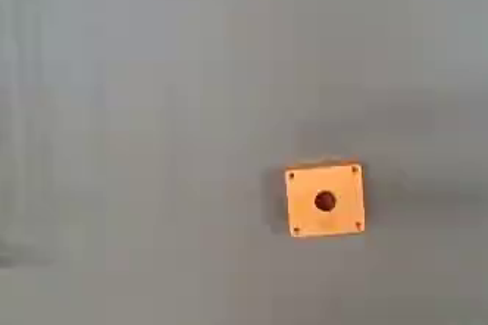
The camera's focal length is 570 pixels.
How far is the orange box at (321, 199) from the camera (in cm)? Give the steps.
Physical size ≈ 7.8 cm
Opposite edges: (287, 202), (363, 197)
Size in the image = sqrt((363 - 287)^2 + (202 - 197)^2) = 76 px
Distance = focal length * physical size / size in the image = 570 * 7.8 / 76 = 58.5 cm
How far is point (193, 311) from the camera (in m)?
0.64
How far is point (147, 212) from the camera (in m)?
0.62
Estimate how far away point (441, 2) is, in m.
0.58
